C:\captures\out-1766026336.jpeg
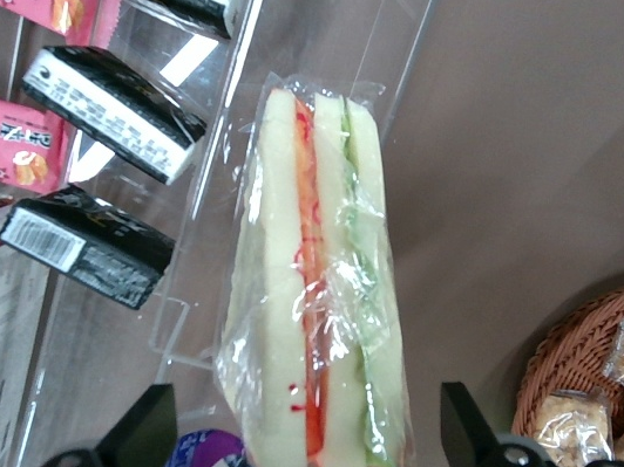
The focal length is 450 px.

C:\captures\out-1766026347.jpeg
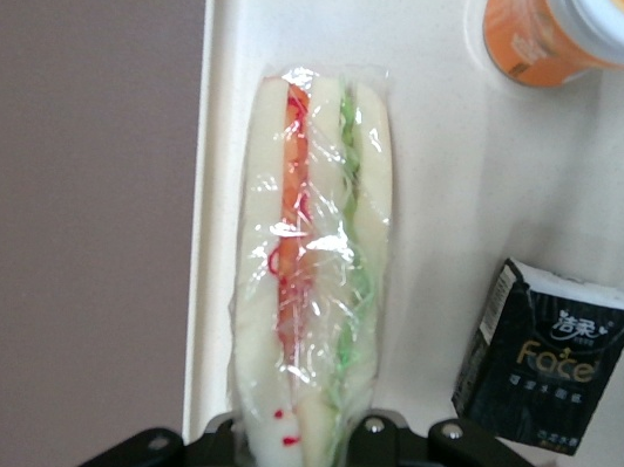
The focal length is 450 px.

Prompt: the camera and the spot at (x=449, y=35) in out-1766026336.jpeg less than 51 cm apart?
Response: Yes.

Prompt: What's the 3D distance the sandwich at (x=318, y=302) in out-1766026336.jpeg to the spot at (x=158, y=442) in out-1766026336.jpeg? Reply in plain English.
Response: Best guess: 6.1 cm.

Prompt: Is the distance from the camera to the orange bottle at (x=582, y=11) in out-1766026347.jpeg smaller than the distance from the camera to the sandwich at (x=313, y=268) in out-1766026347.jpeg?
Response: Yes.

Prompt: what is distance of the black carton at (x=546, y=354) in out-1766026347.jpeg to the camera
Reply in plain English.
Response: Depth: 17.4 cm.

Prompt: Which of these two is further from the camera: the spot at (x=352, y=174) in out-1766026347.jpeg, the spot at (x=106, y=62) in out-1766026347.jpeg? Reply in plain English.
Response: The spot at (x=106, y=62) in out-1766026347.jpeg, by depth.

